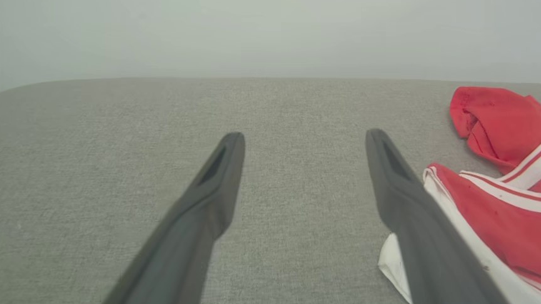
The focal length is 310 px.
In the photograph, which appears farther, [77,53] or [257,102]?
[77,53]

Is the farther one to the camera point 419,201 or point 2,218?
point 2,218

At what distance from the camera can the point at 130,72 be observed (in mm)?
631

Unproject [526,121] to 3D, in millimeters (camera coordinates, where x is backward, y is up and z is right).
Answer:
(-274, 29, 260)

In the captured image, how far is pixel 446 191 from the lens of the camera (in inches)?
8.92

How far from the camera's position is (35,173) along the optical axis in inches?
12.19

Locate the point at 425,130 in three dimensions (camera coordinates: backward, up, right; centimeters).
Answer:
(-34.0, 2.4, 18.1)

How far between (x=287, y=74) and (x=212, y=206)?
573 millimetres

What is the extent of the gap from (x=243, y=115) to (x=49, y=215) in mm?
195

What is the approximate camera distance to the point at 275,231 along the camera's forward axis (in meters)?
0.249

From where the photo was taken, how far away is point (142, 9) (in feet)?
1.807

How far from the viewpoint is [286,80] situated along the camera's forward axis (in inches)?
18.12

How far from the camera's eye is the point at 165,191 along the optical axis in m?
0.283

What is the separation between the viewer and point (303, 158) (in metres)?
0.307

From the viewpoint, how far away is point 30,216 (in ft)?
0.897

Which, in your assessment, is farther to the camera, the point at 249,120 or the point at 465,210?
the point at 249,120

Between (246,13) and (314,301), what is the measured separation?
49.3cm

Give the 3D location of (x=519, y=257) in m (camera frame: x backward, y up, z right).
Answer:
(-0.198, -0.076, 0.175)

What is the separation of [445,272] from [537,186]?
27.0cm

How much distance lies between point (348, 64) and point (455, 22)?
0.765 ft

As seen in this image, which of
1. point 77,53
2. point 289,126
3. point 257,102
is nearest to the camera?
point 289,126

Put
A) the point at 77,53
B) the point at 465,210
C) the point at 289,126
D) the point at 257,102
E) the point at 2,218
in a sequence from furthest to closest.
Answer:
the point at 77,53
the point at 257,102
the point at 289,126
the point at 2,218
the point at 465,210

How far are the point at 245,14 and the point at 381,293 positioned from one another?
50.0 cm
